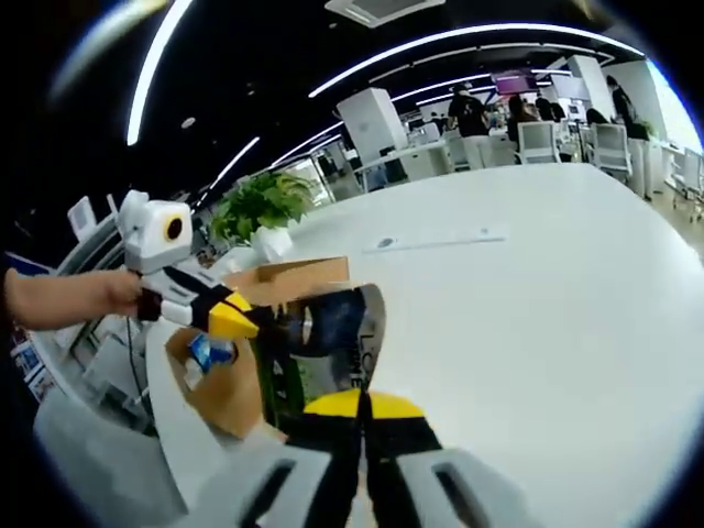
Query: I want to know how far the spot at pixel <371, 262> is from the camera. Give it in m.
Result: About 0.45 m.
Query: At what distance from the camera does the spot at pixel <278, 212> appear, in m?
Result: About 0.69 m.
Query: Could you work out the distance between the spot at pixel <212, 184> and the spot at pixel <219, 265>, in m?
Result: About 5.42 m.
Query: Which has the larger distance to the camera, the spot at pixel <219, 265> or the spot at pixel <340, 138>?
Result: The spot at pixel <340, 138>.
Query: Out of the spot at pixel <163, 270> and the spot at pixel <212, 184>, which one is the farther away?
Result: The spot at pixel <212, 184>.
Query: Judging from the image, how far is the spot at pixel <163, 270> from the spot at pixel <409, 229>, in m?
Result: About 0.47 m.
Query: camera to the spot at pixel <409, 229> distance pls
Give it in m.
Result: About 0.51 m.
